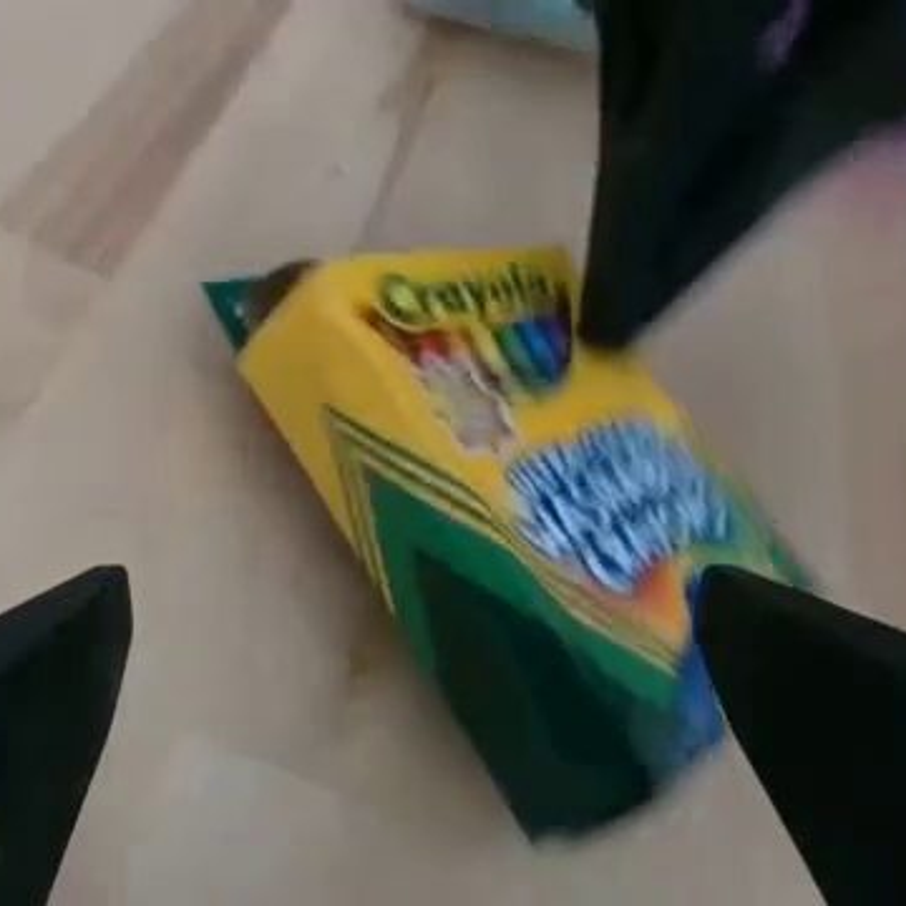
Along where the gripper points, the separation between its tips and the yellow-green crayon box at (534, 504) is 3 centimetres.
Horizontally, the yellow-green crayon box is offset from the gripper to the right.
